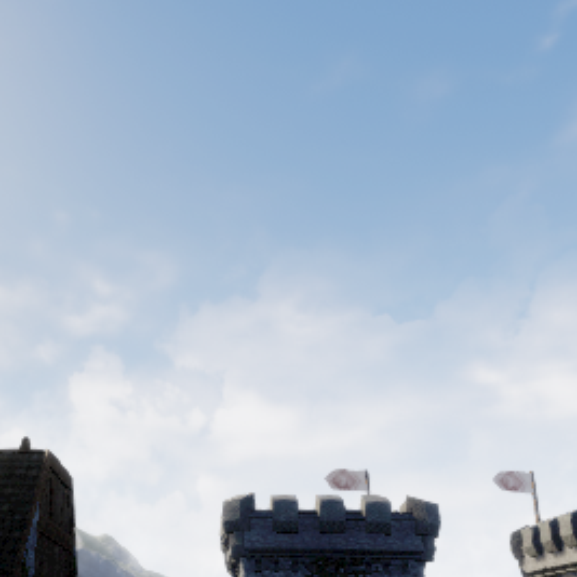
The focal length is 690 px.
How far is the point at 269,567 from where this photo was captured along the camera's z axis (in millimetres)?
37121

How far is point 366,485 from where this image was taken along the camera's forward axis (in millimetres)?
49113

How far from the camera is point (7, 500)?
13896 mm

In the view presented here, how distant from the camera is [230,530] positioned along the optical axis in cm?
3764

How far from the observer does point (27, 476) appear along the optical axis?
14616 mm

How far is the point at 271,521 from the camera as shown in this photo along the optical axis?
37.9 metres

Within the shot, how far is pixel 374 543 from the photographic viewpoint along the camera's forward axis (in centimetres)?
3807

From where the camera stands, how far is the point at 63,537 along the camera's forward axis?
16474mm

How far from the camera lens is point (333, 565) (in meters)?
37.5
